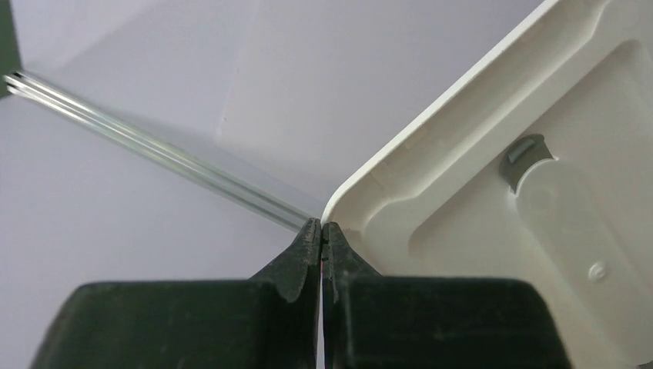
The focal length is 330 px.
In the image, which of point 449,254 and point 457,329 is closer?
point 457,329

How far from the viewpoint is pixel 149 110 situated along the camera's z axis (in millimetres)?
548

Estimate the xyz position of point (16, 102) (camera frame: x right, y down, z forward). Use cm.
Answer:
(-51.9, -14.1, 55.3)

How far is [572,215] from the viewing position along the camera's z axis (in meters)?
0.165

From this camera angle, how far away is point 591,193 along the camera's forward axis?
6.44 inches

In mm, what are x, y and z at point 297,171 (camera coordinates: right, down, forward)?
(-48, -25, 562)

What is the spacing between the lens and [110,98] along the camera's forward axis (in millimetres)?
550

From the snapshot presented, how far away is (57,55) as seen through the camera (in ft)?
1.726

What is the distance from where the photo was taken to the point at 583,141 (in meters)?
0.160

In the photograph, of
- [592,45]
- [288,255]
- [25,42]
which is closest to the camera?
[288,255]

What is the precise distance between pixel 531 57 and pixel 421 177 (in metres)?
0.072

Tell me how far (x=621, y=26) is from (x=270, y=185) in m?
0.505

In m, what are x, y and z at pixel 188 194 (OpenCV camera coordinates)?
(-0.240, 0.013, 0.579)

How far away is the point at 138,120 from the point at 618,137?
2.038 feet

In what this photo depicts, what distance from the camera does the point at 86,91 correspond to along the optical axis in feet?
1.811

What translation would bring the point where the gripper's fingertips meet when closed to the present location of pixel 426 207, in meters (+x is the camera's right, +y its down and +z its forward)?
(0.049, -0.008, 0.004)

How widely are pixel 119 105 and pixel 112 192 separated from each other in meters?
0.149

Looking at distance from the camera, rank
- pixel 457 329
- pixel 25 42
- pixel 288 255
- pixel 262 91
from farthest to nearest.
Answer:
pixel 25 42 > pixel 262 91 > pixel 288 255 > pixel 457 329

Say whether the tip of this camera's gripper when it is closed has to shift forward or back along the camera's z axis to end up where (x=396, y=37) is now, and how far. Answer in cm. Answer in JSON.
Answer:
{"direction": "forward", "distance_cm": 25.1}

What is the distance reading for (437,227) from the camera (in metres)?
0.163

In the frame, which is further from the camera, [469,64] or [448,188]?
[469,64]

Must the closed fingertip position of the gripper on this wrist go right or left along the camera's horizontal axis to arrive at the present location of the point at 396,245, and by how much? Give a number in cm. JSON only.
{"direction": "right", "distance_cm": 3.5}

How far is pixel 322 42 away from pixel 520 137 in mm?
328

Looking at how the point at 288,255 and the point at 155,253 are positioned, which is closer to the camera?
the point at 288,255

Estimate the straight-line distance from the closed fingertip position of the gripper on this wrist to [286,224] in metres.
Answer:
0.453

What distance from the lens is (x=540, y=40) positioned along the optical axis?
146 mm
